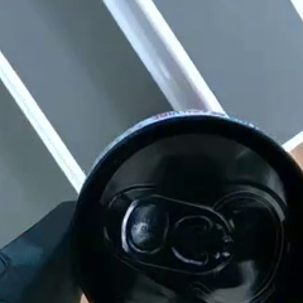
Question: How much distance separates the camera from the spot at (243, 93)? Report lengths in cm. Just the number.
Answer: 22.0

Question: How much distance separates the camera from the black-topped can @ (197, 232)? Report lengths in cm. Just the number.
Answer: 9.1

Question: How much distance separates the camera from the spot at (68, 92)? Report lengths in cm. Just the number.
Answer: 25.3

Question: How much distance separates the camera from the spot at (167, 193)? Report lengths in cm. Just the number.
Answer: 9.1

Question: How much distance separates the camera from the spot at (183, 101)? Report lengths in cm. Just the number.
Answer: 22.0

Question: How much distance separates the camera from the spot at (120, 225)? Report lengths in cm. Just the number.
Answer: 9.2

